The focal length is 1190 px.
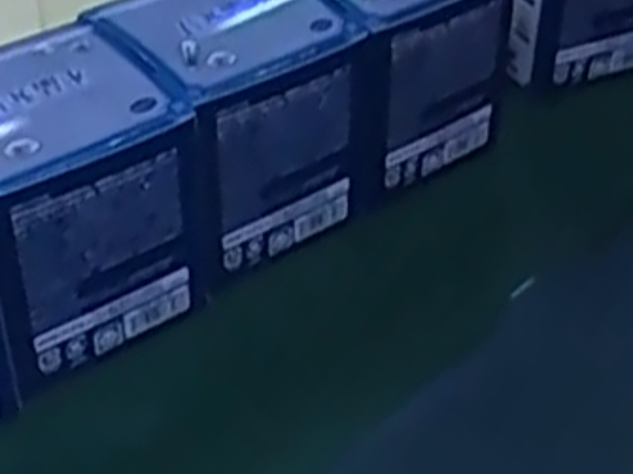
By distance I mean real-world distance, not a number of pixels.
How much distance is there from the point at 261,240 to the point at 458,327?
149mm

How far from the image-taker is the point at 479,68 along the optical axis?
0.508m

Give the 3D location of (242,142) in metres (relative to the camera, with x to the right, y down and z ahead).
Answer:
(-0.027, -0.035, 0.439)

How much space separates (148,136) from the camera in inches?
15.81

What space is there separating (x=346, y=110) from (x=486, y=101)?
0.286 feet

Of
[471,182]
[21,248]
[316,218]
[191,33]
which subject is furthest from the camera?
[471,182]

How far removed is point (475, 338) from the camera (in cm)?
59.3

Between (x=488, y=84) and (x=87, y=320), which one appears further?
(x=488, y=84)

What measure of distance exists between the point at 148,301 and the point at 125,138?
71 millimetres

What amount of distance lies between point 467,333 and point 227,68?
8.78 inches

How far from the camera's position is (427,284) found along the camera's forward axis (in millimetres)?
560

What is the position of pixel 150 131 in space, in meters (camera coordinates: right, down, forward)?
(-0.056, -0.036, 0.402)

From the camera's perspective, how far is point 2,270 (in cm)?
39.0

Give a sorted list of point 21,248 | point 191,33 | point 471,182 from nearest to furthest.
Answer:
point 21,248, point 191,33, point 471,182

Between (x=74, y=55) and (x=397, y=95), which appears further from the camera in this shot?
(x=397, y=95)

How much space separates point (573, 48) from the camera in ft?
1.846

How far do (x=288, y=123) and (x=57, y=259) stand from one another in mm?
101

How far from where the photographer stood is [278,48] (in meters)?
0.435

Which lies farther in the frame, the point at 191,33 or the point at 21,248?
the point at 191,33

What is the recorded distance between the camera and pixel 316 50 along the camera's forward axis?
439 mm

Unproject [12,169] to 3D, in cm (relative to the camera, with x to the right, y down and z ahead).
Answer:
(-9.6, -2.2, 38.2)

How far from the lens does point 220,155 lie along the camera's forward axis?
1.429 feet

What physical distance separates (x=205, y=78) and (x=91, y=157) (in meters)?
0.055
